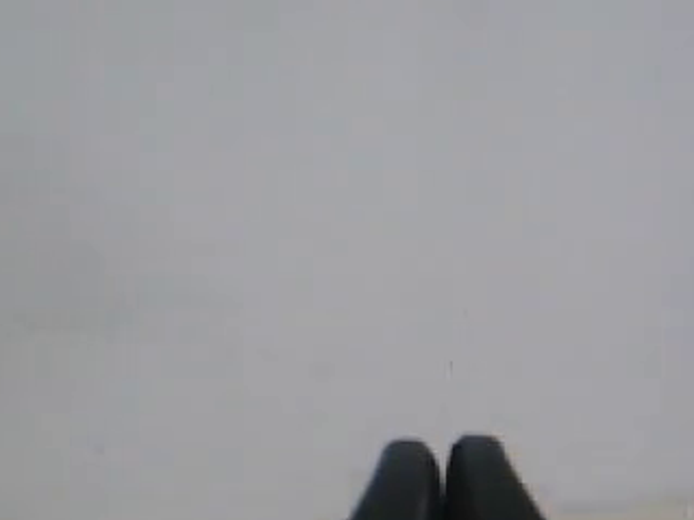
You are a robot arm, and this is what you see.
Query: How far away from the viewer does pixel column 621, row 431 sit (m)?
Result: 0.656 metres
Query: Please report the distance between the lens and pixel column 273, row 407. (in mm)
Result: 674 millimetres
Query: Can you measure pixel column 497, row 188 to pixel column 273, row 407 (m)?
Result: 0.197 metres
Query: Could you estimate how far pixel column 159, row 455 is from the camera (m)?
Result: 0.690 metres
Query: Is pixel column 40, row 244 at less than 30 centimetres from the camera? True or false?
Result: false
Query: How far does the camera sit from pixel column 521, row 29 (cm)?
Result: 57.5 centimetres
